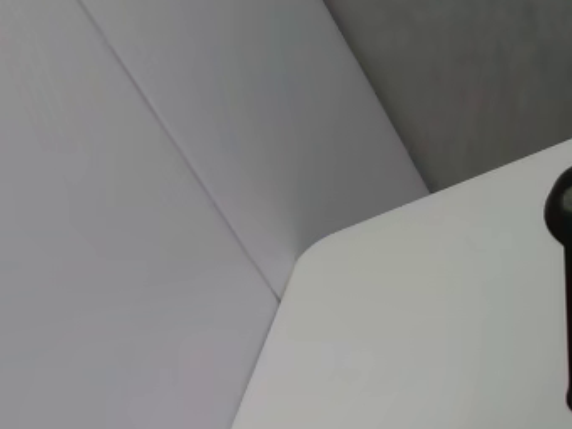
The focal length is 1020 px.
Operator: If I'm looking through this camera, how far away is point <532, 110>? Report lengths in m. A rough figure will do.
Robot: Around 1.03 m.
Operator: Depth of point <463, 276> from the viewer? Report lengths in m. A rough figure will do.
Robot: Looks like 0.64 m.
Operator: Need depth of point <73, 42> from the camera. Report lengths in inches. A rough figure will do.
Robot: Maybe 26 in.
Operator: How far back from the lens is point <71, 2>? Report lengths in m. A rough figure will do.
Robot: Looks like 0.66 m.
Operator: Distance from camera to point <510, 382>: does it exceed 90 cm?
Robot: no
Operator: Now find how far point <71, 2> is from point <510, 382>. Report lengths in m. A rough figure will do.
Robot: Just about 0.36 m.
